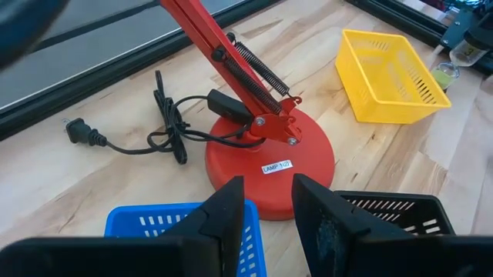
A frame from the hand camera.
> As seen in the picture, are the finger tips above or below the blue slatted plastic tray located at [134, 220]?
above
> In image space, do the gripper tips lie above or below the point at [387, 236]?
above
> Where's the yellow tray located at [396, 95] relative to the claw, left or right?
right
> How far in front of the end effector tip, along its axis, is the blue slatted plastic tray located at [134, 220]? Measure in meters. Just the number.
0.066
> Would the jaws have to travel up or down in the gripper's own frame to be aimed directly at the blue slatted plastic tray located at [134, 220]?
down
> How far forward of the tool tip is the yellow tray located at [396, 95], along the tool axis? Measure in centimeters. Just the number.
30.5
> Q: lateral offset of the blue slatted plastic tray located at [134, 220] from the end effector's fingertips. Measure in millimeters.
100 to the left
